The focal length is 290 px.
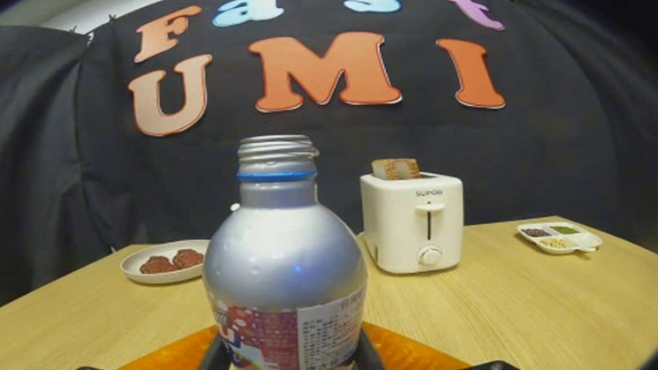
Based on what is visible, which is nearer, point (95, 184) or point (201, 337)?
point (201, 337)

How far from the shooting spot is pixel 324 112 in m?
0.781

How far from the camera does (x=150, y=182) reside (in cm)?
89.0

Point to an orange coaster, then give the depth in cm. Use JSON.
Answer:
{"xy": [416, 355], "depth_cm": 9.8}

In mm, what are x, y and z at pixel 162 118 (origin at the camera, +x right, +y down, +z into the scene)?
(-543, -278, 838)

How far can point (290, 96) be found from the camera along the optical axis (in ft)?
2.582

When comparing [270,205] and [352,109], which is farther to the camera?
[352,109]

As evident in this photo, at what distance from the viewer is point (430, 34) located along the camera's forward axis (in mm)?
705

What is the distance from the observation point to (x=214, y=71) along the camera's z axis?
79.8 cm

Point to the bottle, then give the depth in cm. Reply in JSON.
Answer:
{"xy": [285, 284], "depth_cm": 9.0}

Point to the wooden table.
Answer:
(531, 312)

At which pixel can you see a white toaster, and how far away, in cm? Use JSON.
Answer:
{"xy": [413, 222], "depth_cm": 40.3}

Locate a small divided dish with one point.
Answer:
[559, 237]

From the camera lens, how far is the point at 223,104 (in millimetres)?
812

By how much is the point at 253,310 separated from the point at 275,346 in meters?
0.022

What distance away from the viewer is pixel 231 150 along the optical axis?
833 mm

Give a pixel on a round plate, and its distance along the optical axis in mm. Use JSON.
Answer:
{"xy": [150, 277], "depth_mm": 402}

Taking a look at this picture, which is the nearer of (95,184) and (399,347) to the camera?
(399,347)

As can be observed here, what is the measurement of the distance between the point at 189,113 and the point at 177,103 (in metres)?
0.065

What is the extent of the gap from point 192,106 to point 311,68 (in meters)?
0.391

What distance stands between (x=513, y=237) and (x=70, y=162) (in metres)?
1.407

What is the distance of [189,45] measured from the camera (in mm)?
790

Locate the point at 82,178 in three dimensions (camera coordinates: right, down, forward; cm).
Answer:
(-94.7, -7.2, 83.3)
